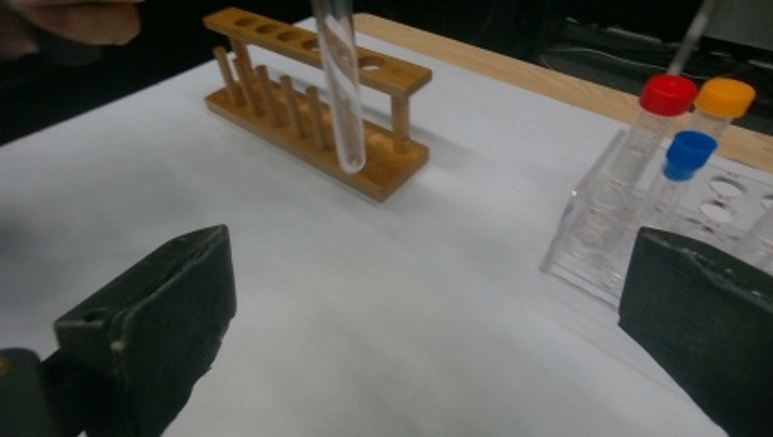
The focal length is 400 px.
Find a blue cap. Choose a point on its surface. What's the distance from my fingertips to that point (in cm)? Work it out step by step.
Where the fingertips would meet: at (417, 241), depth ≈ 11.2 cm
Blue cap: at (693, 146), depth ≈ 17.1 cm
Forward = object depth - fingertip depth = 17.1 - 11.2 = 5.9 cm
Right of the fingertips ≈ 12.5 cm
Down from the fingertips ≈ -3.8 cm
Distance = √(forward² + right² + down²) = √(5.9² + 12.5² + (-3.8)²) = 14.3 cm
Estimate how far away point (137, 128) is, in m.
0.408
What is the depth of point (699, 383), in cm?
6.7
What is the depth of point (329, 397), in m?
0.217
